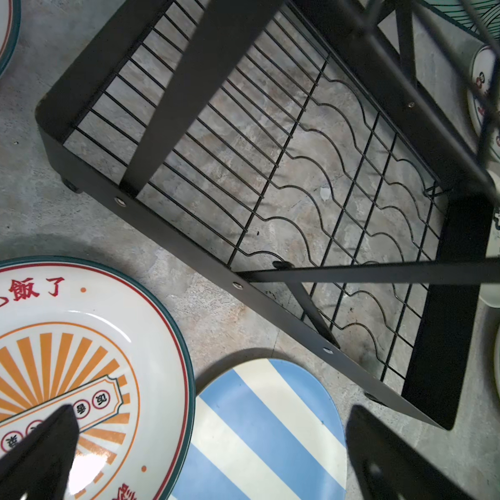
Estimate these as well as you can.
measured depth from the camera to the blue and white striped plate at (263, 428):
26.1 cm
